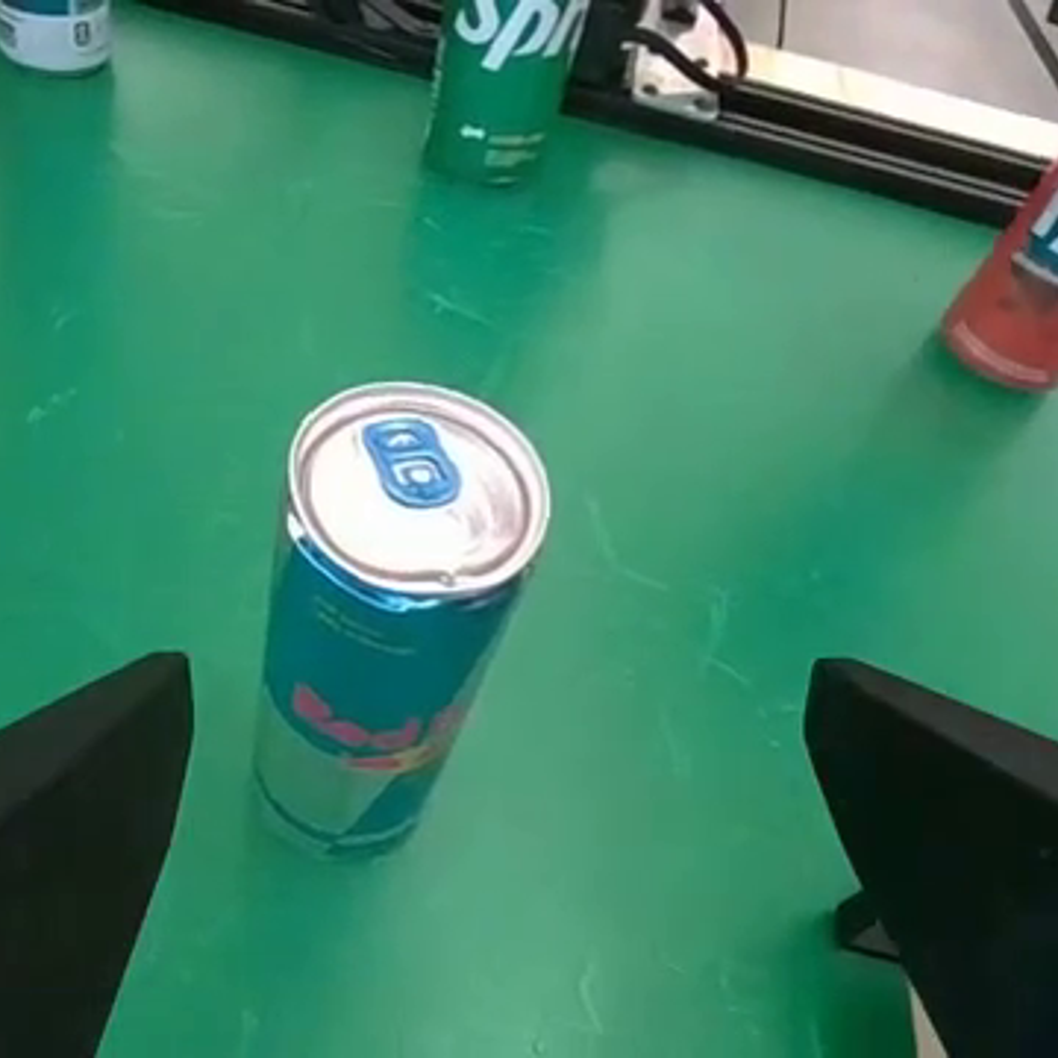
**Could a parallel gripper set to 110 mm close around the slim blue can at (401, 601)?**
yes

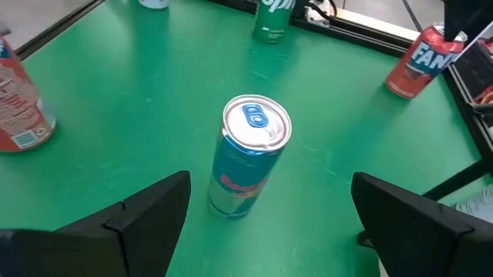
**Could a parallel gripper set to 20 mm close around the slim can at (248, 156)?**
no

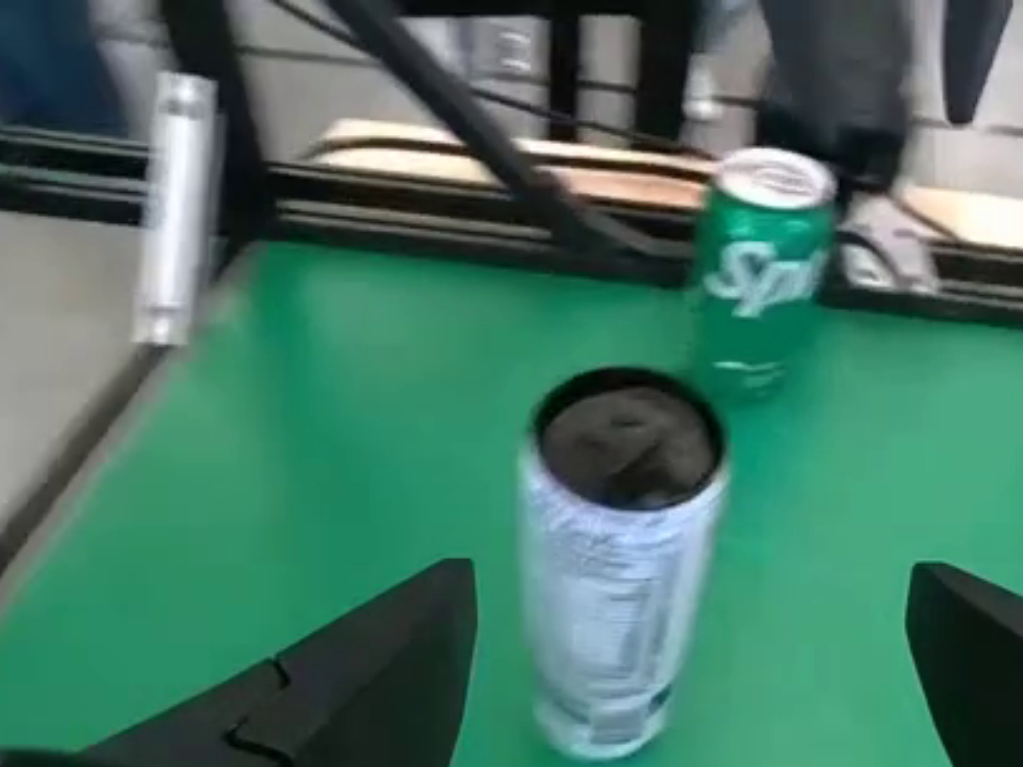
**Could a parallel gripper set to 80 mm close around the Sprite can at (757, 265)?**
yes

